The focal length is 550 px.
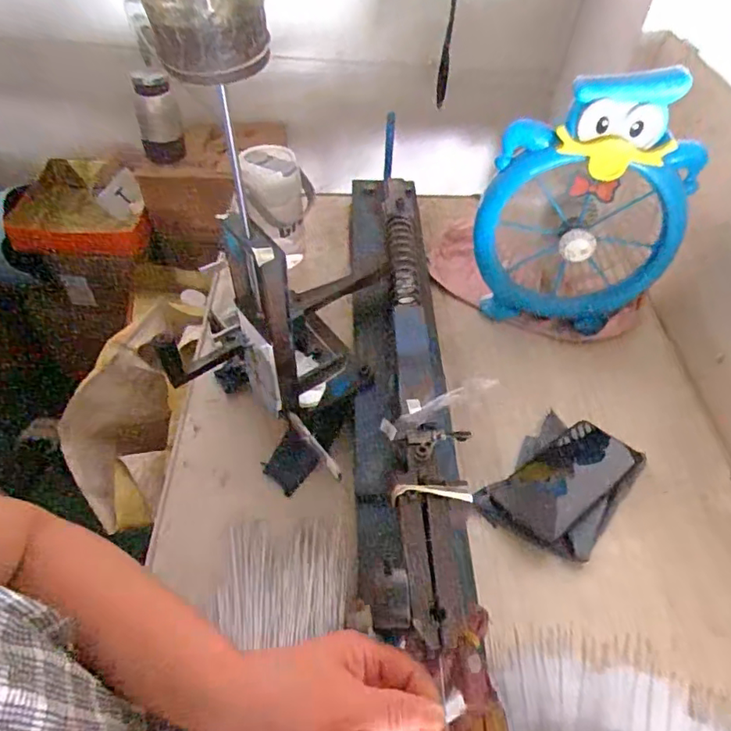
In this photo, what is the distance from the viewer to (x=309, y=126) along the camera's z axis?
1209 mm

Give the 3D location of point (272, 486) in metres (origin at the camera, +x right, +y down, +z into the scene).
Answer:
(-0.096, 0.124, 0.562)

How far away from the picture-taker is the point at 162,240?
1142mm

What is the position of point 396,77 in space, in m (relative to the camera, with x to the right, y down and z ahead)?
(0.059, -0.552, 1.051)

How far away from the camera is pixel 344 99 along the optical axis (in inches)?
44.94

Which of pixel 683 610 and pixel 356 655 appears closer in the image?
pixel 356 655

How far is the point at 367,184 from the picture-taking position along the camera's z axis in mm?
875

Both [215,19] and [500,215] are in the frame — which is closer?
[215,19]

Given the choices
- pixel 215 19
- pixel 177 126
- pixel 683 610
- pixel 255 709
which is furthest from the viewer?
pixel 177 126

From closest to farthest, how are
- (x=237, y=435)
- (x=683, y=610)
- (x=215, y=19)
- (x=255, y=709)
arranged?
(x=215, y=19) < (x=255, y=709) < (x=683, y=610) < (x=237, y=435)

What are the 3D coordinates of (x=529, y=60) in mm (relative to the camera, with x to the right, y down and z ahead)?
(315, -588, 1057)

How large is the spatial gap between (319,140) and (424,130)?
0.24m

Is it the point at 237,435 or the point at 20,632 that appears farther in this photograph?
the point at 237,435

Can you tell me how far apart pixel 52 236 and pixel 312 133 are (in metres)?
0.60

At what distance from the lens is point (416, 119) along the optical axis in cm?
118.4

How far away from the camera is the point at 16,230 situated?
3.738ft

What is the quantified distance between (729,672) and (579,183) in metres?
0.48

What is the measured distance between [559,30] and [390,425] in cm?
92.9

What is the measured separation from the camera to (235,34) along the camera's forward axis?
26.7 cm

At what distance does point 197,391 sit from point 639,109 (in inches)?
21.68

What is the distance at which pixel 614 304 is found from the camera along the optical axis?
695 millimetres

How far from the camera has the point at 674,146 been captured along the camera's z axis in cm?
55.1

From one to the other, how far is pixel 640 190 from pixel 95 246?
3.357ft
